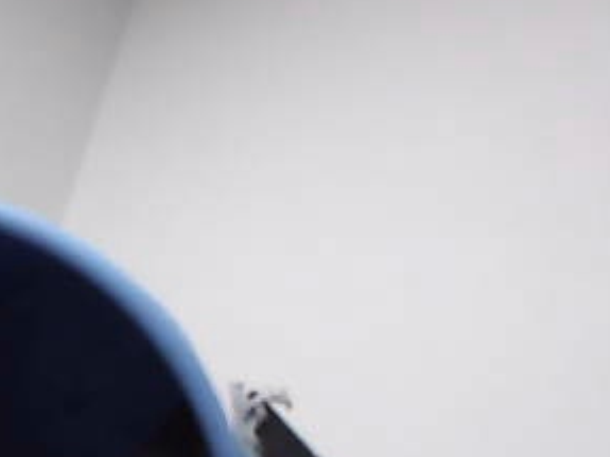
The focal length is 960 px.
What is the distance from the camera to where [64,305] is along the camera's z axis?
175 mm

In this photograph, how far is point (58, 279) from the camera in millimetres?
171

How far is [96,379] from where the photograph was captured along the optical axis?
0.586 ft

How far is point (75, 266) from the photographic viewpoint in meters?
0.11

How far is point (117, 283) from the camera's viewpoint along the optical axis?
10.7 centimetres

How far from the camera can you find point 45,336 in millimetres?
177

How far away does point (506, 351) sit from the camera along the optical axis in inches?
42.36
